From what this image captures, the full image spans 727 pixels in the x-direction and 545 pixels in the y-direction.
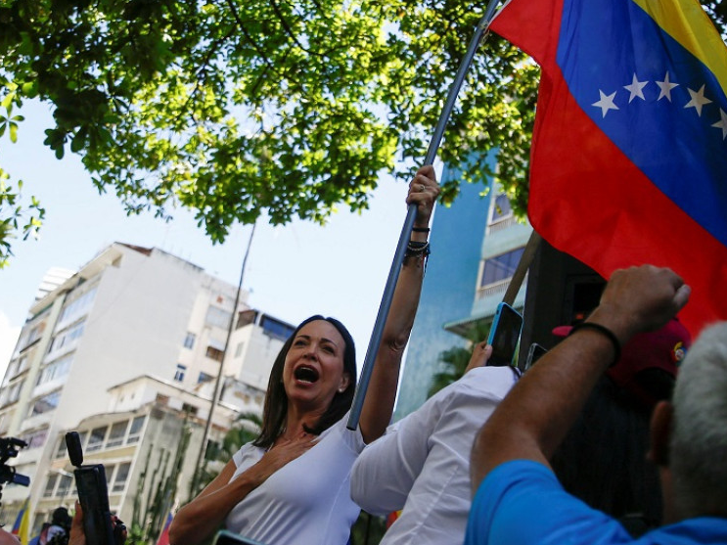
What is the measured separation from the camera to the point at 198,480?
36.4m

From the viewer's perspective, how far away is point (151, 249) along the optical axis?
64.4 metres

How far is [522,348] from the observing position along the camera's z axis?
415 cm

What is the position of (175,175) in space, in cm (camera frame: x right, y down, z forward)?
(-233, -120, 1197)

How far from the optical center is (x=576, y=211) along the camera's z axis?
10.7ft

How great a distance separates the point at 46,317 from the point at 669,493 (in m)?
78.7

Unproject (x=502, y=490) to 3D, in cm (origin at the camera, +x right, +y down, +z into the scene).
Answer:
(19, 29, 129)

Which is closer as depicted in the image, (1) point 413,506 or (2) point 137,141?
(1) point 413,506

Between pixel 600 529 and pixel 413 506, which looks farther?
pixel 413 506

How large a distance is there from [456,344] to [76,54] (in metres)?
26.7

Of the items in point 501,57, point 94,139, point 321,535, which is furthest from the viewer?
point 501,57

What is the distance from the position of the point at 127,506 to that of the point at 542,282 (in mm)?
46750

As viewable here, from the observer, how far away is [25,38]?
7.28 meters

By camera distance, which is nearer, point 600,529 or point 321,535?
point 600,529

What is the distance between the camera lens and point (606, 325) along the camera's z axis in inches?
57.7

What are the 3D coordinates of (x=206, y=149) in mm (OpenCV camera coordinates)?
(-1905, -1502, 11717)

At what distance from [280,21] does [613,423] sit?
31.4 feet

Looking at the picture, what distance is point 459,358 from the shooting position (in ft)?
91.0

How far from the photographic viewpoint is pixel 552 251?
4283mm

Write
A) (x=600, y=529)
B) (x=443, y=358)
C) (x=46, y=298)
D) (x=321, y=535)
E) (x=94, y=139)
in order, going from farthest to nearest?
1. (x=46, y=298)
2. (x=443, y=358)
3. (x=94, y=139)
4. (x=321, y=535)
5. (x=600, y=529)

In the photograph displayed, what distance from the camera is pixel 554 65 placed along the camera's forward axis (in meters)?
3.57

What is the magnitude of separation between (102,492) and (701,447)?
2.60m

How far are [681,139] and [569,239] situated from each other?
2.23 feet
